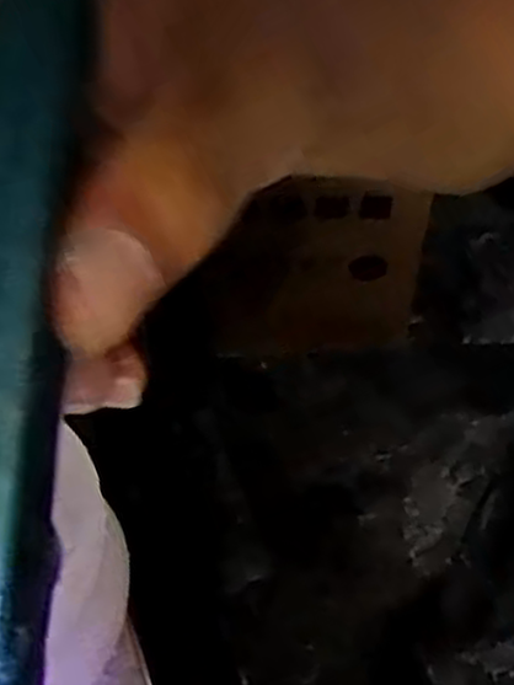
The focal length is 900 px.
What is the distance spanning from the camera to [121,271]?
13.1 cm

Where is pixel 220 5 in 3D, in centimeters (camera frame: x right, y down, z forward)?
(-0.7, -6.1, 16.0)

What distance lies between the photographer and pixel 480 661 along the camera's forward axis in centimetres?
36.4

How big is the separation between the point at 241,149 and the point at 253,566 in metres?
0.33

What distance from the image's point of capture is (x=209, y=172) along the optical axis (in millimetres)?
146

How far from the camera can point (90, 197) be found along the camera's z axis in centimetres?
13.0

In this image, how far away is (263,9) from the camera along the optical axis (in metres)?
0.17

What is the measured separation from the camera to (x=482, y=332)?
114.9cm

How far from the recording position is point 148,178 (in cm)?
13.7

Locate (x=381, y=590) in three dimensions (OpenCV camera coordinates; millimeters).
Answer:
(58, 113, 421)

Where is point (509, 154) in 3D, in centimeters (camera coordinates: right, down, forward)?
(10.1, -7.6, 34.9)

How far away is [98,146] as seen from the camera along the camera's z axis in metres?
0.13

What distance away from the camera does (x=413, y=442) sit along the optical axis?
0.46 metres

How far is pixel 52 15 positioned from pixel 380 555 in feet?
1.13
